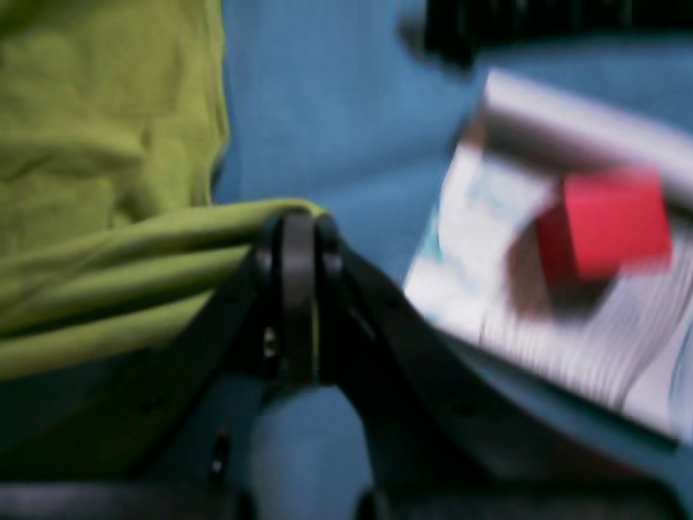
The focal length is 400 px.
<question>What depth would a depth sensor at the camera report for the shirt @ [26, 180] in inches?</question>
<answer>6.8</answer>
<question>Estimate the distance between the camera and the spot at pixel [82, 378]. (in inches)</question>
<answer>6.5</answer>
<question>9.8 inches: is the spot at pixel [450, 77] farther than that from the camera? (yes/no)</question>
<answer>no</answer>
